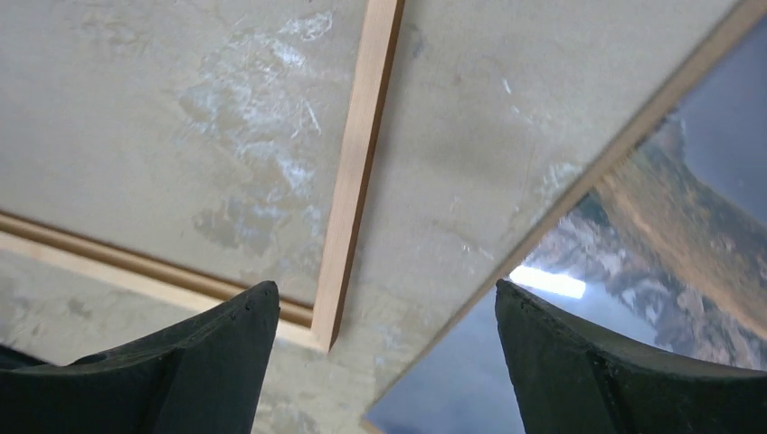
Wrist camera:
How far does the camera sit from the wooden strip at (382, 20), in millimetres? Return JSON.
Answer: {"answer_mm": 199}
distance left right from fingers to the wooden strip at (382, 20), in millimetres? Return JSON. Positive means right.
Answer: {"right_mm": -2}
